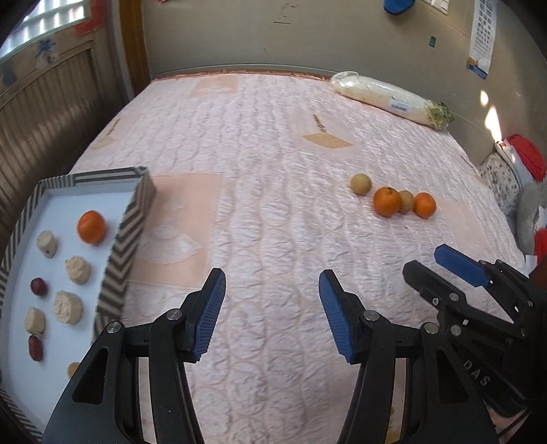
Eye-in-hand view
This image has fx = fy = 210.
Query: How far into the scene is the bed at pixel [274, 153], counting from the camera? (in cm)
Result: 26.6 centimeters
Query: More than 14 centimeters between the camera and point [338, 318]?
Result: nope
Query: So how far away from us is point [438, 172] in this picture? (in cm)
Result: 29.3 centimeters
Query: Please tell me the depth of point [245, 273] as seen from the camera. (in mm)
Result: 172 millimeters
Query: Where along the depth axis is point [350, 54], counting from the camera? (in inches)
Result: 20.9 inches
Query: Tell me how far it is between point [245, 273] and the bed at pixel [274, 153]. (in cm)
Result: 16.3 centimeters
